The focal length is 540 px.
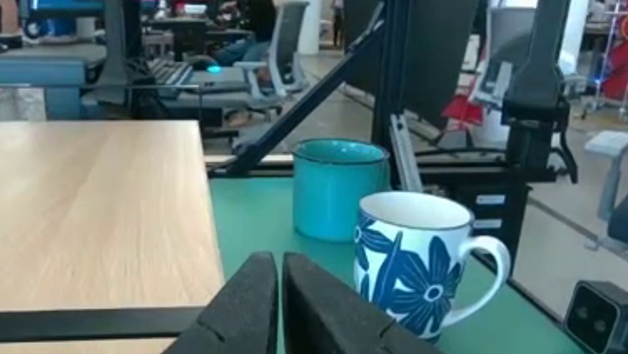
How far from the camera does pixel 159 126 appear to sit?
470mm

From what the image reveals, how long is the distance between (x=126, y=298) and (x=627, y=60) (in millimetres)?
5238

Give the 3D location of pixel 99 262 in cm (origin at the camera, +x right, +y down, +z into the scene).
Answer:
(-9.0, 3.6, 21.5)

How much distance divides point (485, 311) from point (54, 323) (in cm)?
40.8

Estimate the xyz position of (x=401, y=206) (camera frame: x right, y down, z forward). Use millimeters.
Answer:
(65, 22, 430)

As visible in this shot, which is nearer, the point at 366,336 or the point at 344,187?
the point at 366,336

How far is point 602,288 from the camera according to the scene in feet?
1.48

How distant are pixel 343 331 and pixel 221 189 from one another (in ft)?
2.26

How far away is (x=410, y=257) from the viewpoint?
39.2cm

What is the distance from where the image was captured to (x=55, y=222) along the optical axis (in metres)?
0.25

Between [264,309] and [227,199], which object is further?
[227,199]

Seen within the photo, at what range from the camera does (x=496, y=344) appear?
0.45 m

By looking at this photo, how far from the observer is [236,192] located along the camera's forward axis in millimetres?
737

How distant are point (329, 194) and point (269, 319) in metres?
0.53

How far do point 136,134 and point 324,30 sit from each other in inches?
160.04

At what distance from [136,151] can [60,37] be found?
0.94 metres

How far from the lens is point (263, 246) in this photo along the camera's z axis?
59.0 cm

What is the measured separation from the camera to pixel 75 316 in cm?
17.6

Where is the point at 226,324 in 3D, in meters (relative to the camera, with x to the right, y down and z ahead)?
(-0.012, 0.020, 0.071)

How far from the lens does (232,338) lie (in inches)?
2.66

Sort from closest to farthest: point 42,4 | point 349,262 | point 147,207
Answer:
point 147,207
point 349,262
point 42,4

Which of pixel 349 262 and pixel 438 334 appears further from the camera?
pixel 349 262

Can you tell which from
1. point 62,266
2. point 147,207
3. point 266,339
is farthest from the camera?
point 147,207
